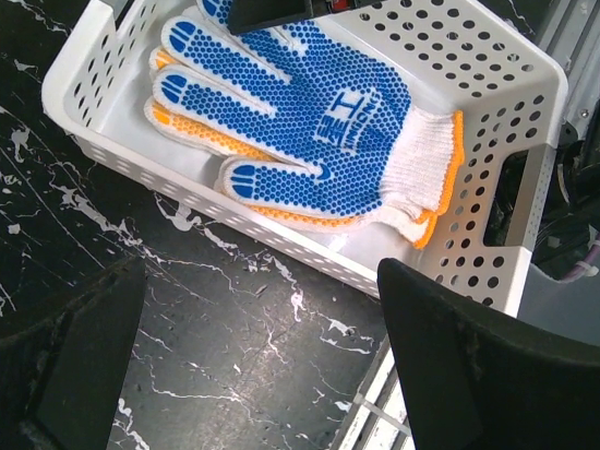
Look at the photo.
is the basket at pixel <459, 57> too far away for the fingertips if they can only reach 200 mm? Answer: yes
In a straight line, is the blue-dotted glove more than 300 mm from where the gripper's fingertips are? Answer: no
